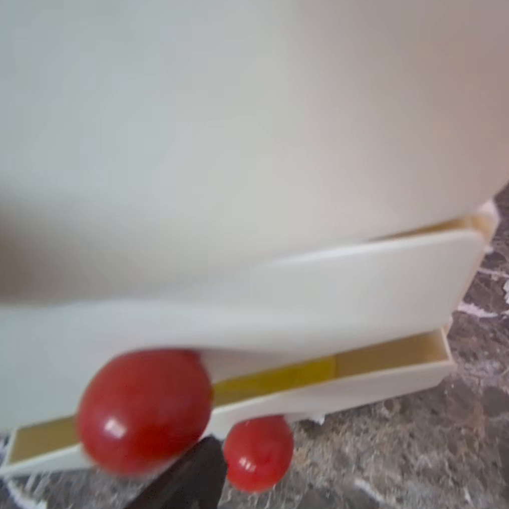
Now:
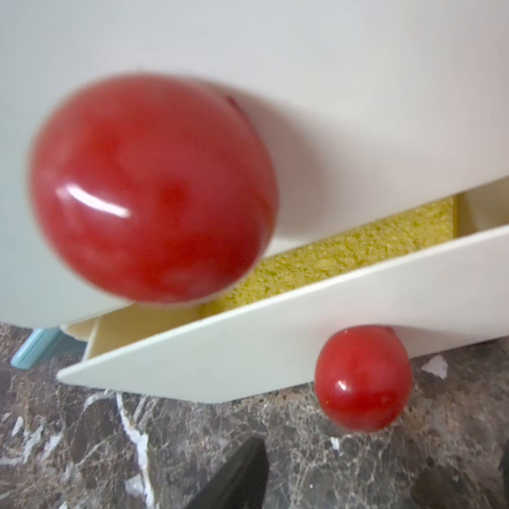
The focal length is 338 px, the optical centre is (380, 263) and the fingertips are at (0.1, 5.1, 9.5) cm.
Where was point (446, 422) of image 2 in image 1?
[322, 456]
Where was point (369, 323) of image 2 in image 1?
[267, 414]
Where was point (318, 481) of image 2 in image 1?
out of view
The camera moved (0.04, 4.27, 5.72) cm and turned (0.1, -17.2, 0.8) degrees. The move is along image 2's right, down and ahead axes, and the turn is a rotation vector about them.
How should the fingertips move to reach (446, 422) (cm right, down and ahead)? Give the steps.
Match in image 1: (322, 456)
Lens distortion: small, but non-square pixels can throw off triangulation
Depth by eye ~ 13.1 cm
Right of the camera ~ 2.5 cm
Down from the camera ~ 5.8 cm
Offset = (right, down, depth) - fingertips = (2.5, 5.8, 13.1) - (0.1, 5.1, 9.5) = (2.4, 0.7, 3.6) cm
Between the fingers? no
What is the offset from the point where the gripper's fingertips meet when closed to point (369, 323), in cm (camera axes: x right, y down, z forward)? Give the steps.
Match in image 1: (267, 414)
Lens distortion: small, but non-square pixels can throw off triangulation
Depth by eye ~ 9.6 cm
Right of the camera = (x - centre x) * depth / focal length = (369 - 380) * 9.6 / 338 = -0.3 cm
Down from the camera = (y - centre y) * depth / focal length = (323 - 263) * 9.6 / 338 = 1.7 cm
Offset = (right, down, depth) - fingertips = (-0.3, 1.7, 9.6) - (0.1, 5.1, 9.5) = (-0.4, -3.4, 0.1) cm
Between the fingers? no
